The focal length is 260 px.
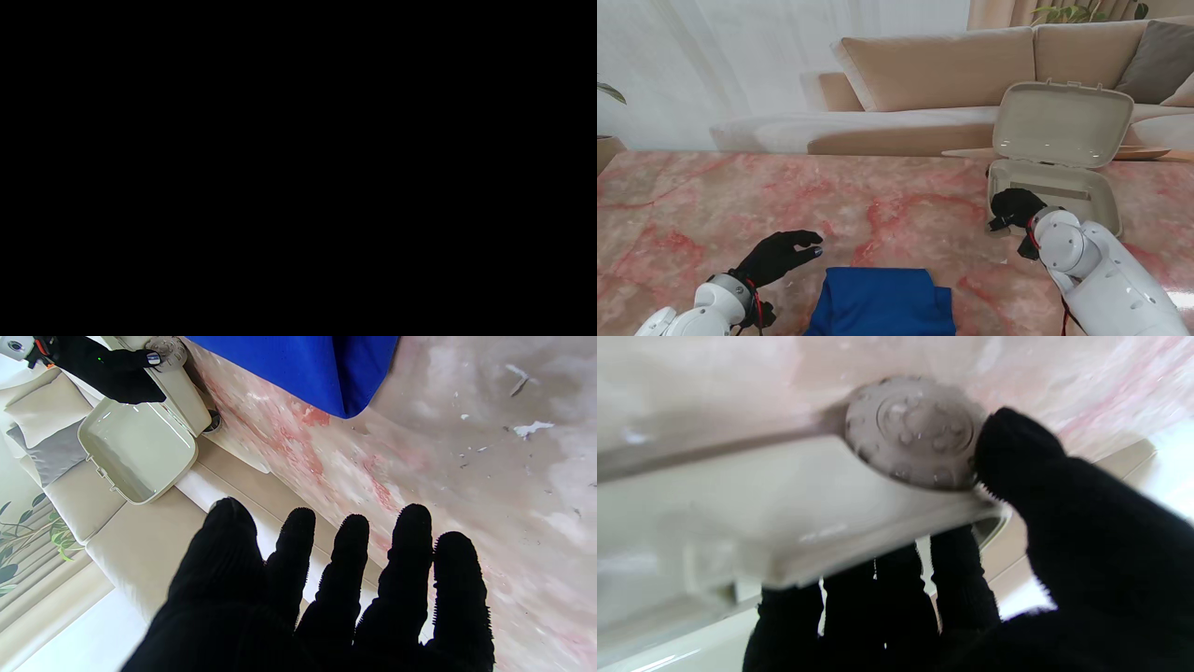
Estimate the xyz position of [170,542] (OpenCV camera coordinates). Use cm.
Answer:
(-26.6, 6.9, 51.3)

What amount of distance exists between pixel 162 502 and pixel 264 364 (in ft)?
1.612

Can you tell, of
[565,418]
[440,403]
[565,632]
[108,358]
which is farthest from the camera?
[108,358]

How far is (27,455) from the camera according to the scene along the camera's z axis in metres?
0.607

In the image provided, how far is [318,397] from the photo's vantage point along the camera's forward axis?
0.145 meters

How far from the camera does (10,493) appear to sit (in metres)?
0.569

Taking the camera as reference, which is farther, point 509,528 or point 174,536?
point 174,536

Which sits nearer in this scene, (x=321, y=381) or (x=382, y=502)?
(x=321, y=381)

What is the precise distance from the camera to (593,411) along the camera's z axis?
3.60 inches

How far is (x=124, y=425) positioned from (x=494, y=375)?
73.0 cm

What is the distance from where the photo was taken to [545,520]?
0.139 meters

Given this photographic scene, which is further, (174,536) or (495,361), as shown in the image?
(174,536)

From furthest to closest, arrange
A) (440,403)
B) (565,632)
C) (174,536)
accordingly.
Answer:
(174,536), (565,632), (440,403)

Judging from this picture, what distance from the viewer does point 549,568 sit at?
16.2 cm

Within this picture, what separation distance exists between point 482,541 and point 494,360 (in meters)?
0.137

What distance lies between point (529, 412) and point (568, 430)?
0.016m

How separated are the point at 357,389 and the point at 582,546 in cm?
15.0

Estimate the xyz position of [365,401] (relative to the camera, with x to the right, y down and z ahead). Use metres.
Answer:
(0.038, -0.064, 0.151)

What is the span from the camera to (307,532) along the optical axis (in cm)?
13.5

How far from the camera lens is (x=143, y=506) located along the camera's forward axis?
545mm

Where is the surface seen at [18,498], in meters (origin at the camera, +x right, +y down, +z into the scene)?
(-0.641, -0.021, 0.564)

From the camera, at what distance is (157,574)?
488 millimetres

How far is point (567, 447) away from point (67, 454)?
84.3 centimetres
